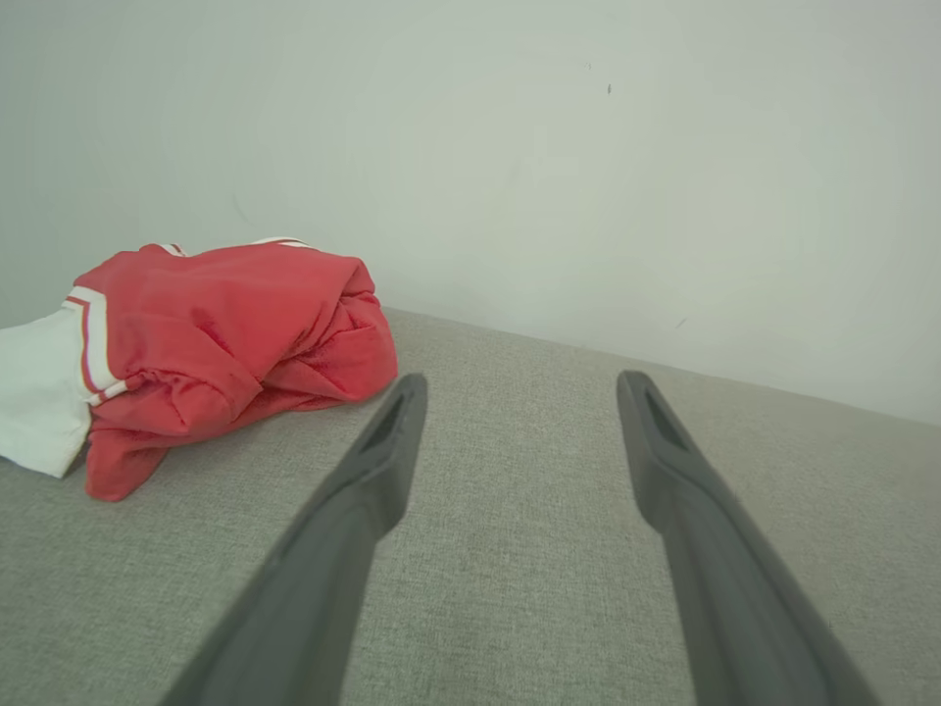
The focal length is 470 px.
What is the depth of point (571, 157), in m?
0.543
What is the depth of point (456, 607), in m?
0.211
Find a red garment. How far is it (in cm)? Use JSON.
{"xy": [234, 331], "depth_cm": 23.2}
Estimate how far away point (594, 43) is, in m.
0.493
